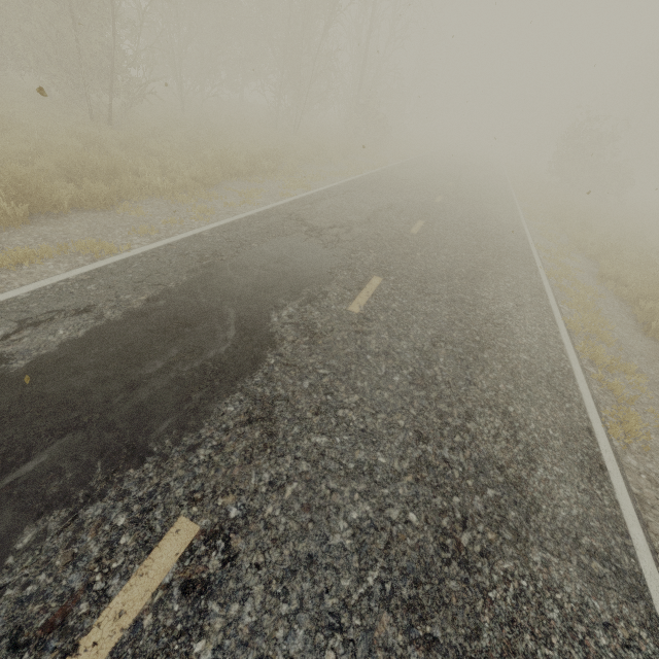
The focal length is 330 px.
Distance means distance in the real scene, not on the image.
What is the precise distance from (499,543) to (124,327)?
436 centimetres

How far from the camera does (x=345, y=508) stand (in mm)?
2678

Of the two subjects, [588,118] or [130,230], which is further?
[588,118]

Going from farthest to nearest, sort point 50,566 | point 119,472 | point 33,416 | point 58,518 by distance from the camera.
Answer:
point 33,416 → point 119,472 → point 58,518 → point 50,566

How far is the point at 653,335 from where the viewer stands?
7504 mm

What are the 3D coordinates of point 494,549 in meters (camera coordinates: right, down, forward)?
(1.36, 1.81, 2.71)

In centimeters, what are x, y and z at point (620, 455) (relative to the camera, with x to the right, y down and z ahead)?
(369, 160, 418)

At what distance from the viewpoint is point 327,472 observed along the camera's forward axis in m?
2.89

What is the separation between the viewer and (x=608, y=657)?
7.59ft

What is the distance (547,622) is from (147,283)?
5.49m

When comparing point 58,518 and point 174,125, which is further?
point 174,125

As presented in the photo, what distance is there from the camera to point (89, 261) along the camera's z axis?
512 cm

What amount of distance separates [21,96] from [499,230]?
1811 centimetres

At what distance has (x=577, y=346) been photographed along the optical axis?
20.0 feet

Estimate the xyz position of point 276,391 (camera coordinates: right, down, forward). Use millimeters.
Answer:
(-561, 660, 3488)

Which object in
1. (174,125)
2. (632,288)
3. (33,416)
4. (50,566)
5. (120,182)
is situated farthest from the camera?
(174,125)

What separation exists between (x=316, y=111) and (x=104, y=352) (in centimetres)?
3057

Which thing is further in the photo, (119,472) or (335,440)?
(335,440)

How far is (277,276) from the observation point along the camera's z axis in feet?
18.1

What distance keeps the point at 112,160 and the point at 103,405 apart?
698 cm

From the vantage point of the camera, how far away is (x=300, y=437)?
3109 mm

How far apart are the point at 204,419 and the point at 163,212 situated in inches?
237

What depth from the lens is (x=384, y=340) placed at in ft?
15.3
